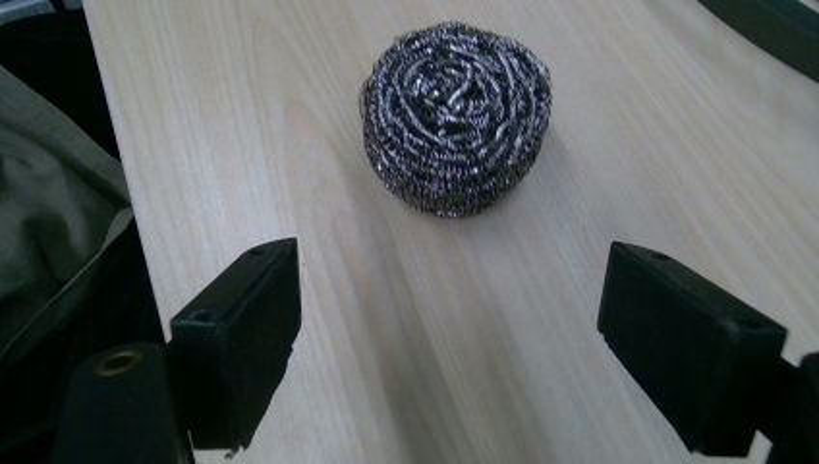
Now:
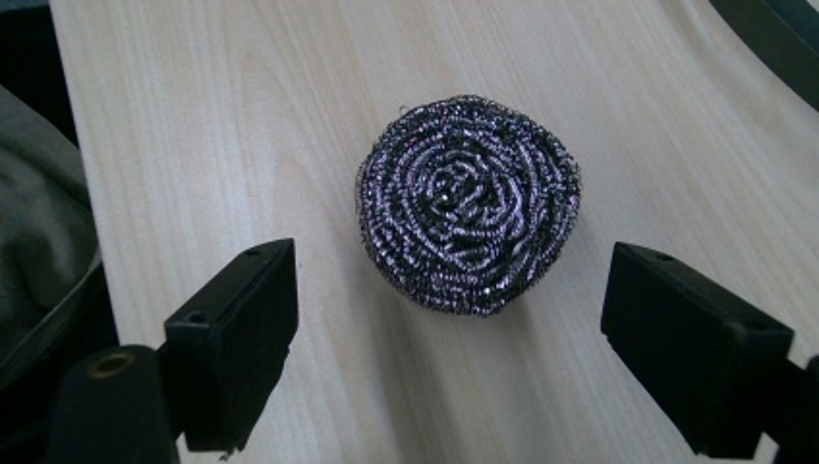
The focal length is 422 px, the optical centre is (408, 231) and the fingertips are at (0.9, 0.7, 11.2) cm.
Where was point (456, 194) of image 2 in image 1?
[446, 93]
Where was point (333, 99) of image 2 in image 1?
[333, 51]
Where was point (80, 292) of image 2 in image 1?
[95, 265]
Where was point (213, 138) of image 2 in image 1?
[228, 88]
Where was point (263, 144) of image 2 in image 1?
[273, 91]
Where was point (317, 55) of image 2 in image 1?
[318, 16]
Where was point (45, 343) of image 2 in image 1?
[62, 313]
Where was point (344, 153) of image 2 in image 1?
[346, 96]
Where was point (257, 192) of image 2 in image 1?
[270, 132]
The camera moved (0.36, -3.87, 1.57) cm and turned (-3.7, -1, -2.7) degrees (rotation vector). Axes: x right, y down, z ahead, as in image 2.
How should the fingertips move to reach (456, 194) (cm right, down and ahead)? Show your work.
Same point in image 1: (446, 93)
Lens distortion: small
Without the rotation = (446, 93) rotated by (3.7, 1, 2.7) degrees = (462, 64)
Parallax in y = 64 - 194 = -130 px
Pixels from centre = 64 - 231 = -167 px
Depth = (focal length * move down - pixels from centre * move ahead) / parallax = (422 * (-3.87) - (-167) * 1.57) / (-130) = (-1633.14 - (-262.19)) / (-130) = -1370.95 / (-130) = 10.5 cm
Right of the camera = (x - centre x) * depth / focal length = (456 - 408) * 10.5 / 422 = 1.2 cm
Down from the camera = (y - centre y) * depth / focal length = (194 - 231) * 10.5 / 422 = -0.9 cm
Offset = (right, down, depth) - fingertips = (1.2, -0.9, 10.5) - (0.9, 0.7, 11.2) = (0.3, -1.6, -0.7) cm
Between the fingers? maybe
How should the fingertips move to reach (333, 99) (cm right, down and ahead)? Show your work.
Same point in image 1: (333, 51)
Lens distortion: small
Without the rotation = (333, 51) rotated by (3.7, 1, 2.7) degrees = (348, 15)
Parallax in y = 15 - 99 = -84 px
Pixels from centre = 15 - 231 = -216 px
Depth = (focal length * move down - pixels from centre * move ahead) / parallax = (422 * (-3.87) - (-216) * 1.57) / (-84) = (-1633.14 - (-339.12)) / (-84) = -1294.02 / (-84) = 15.4 cm
Right of the camera = (x - centre x) * depth / focal length = (333 - 408) * 15.4 / 422 = -2.7 cm
Down from the camera = (y - centre y) * depth / focal length = (99 - 231) * 15.4 / 422 = -4.8 cm
Offset = (right, down, depth) - fingertips = (-2.7, -4.8, 15.4) - (0.9, 0.7, 11.2) = (-3.6, -5.5, 4.2) cm
Between the fingers? no
